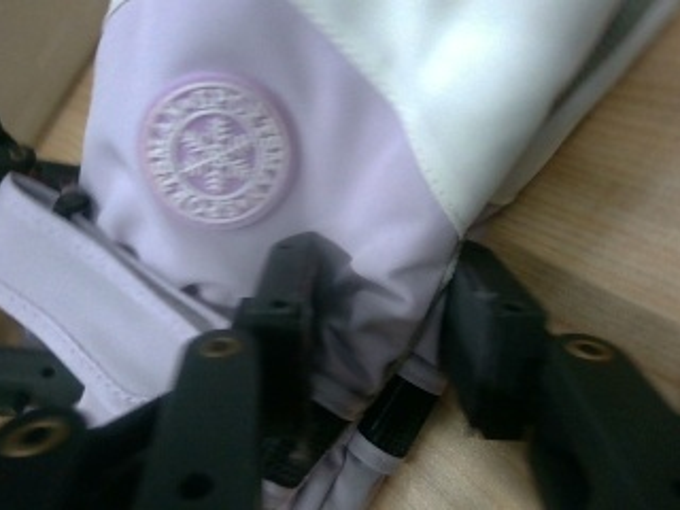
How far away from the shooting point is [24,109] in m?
0.25

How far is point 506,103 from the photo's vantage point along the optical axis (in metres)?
0.08

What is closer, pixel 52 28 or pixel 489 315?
pixel 489 315

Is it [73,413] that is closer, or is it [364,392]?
[73,413]

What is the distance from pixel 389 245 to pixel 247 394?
4.1cm

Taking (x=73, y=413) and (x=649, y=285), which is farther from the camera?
(x=649, y=285)

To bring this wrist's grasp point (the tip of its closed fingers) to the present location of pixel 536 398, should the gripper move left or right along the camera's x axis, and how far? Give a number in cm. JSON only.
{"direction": "right", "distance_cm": 2.4}

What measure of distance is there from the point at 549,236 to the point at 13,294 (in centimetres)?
13.1

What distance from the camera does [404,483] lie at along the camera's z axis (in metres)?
0.10

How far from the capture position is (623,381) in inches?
2.44

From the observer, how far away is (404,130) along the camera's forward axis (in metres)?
0.09

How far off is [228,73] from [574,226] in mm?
83

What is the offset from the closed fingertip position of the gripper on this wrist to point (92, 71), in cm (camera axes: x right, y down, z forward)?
(-14.8, -11.2, 14.8)

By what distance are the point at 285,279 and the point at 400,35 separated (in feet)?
0.17

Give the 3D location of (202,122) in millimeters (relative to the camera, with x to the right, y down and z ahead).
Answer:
(-28, -27, 93)

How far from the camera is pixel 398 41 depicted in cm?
8.8

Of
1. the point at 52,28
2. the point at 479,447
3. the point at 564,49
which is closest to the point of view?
the point at 564,49

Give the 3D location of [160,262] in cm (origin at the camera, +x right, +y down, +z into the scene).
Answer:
(-4.1, 0.2, 10.4)

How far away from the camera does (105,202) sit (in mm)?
111

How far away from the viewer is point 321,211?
0.10 metres

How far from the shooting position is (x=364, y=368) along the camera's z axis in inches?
3.60

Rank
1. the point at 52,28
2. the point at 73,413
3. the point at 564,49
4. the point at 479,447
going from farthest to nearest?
the point at 52,28 > the point at 479,447 > the point at 564,49 > the point at 73,413

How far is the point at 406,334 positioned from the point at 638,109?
0.08 m

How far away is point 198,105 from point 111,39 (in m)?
0.03

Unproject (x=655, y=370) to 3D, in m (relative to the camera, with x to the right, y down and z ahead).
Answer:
(0.062, 0.023, 0.091)

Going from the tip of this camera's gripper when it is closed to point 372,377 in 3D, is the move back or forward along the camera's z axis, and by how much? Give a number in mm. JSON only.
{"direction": "back", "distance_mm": 21}

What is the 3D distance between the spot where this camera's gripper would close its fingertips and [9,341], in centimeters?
19.7
